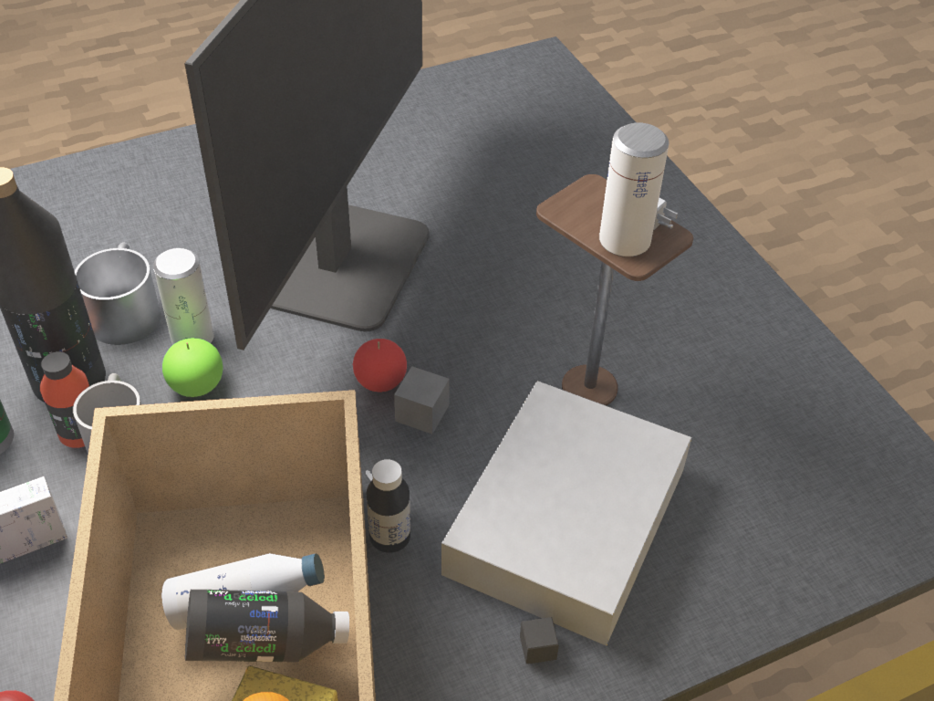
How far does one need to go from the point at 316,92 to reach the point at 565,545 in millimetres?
565

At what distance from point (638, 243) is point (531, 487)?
284mm

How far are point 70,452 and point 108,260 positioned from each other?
0.865 ft

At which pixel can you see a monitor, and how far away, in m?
(300, 154), 1.277 m

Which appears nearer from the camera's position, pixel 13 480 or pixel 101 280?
pixel 13 480

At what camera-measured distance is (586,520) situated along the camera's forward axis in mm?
1199

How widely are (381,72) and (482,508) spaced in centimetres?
60.1

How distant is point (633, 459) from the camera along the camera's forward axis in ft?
4.117

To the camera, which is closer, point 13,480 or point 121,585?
point 121,585

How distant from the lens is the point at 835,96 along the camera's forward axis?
9.955 ft

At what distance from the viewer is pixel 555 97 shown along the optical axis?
182.4 centimetres

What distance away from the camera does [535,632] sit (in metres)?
1.143

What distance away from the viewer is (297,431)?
119.3 centimetres

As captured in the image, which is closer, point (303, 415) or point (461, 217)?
point (303, 415)

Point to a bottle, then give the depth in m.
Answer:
(242,579), 1.116 m

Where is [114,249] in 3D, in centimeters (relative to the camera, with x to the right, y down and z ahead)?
(-44.3, -12.7, 144.2)

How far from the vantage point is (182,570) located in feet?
3.991

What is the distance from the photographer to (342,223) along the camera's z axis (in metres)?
1.500

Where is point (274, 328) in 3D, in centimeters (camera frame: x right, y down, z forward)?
(-24.6, -2.9, 146.6)
